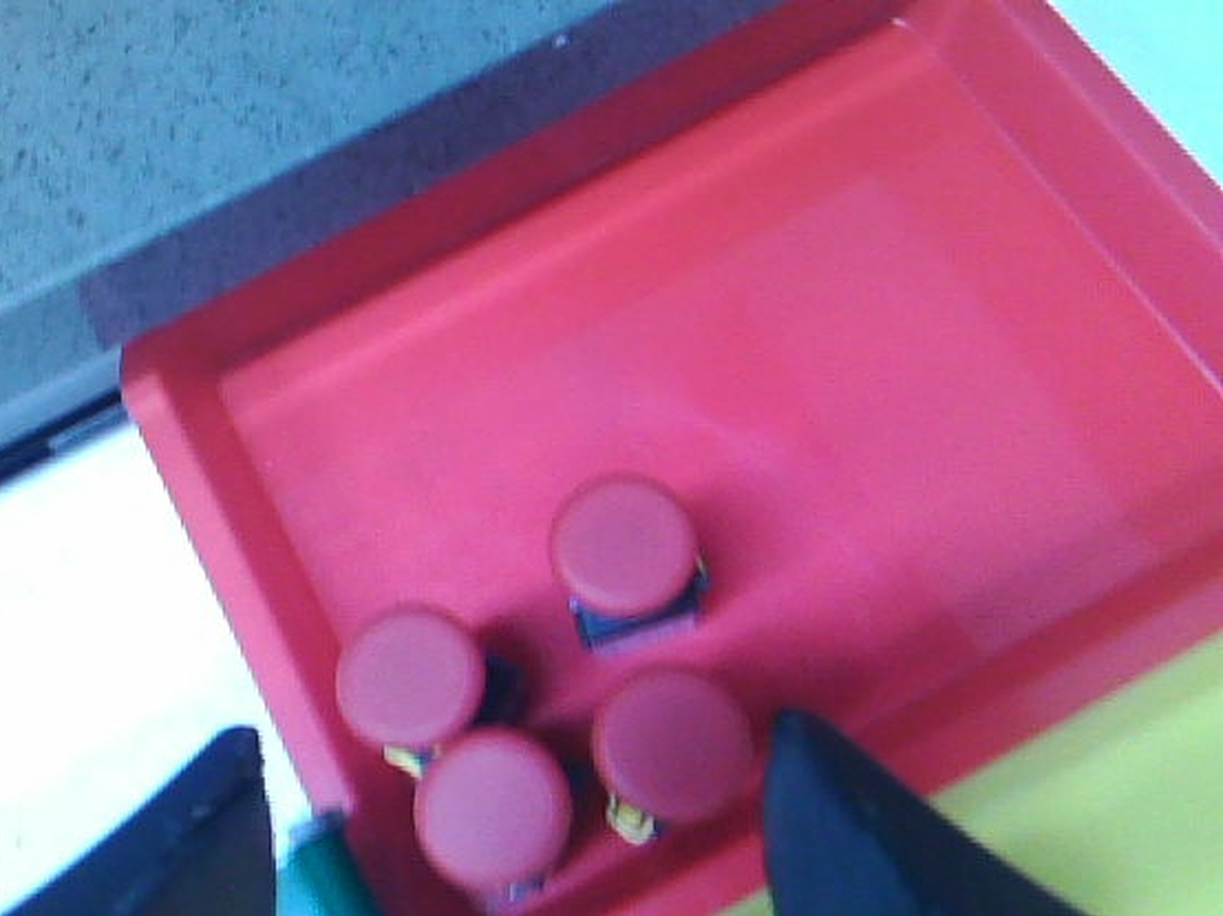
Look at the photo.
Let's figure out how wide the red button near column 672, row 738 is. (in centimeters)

Around 3.5 cm.

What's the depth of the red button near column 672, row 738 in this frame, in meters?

Around 0.260 m.

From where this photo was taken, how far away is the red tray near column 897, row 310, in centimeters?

Around 36.6 cm.

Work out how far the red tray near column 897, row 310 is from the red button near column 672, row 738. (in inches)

Around 7.3 in.

